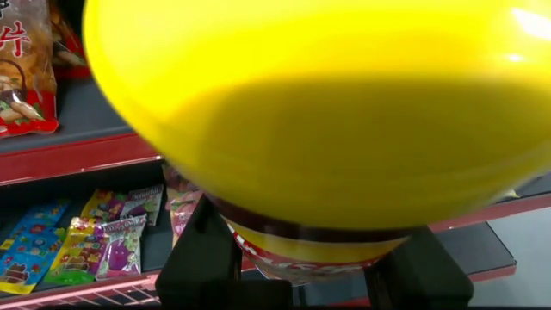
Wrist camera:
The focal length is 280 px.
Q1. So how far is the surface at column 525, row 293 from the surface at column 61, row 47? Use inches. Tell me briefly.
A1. Close to 60.7 inches.

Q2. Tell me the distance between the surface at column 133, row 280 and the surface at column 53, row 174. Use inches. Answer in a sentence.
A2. It comes to 15.1 inches.

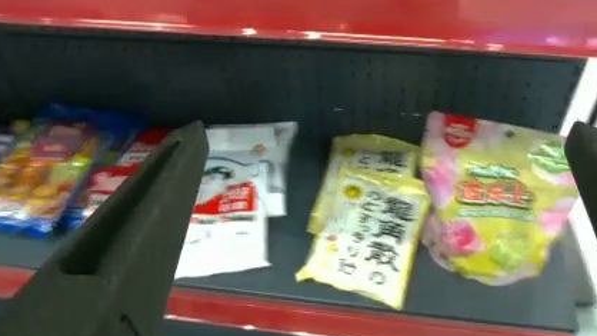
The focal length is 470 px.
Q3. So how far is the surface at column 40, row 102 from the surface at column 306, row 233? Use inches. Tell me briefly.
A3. Close to 21.2 inches.

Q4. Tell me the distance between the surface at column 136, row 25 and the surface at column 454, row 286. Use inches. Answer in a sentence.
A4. It comes to 18.3 inches.

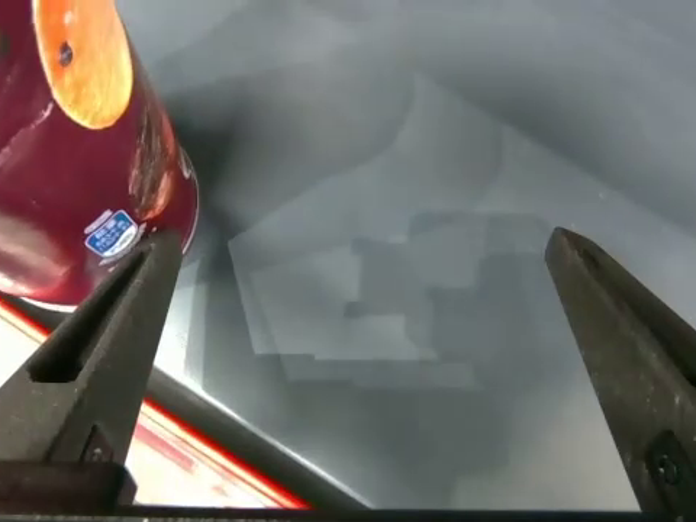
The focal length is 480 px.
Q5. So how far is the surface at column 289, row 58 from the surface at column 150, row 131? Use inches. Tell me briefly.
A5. Close to 3.1 inches.

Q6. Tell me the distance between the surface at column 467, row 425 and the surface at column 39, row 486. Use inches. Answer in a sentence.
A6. It comes to 4.5 inches.

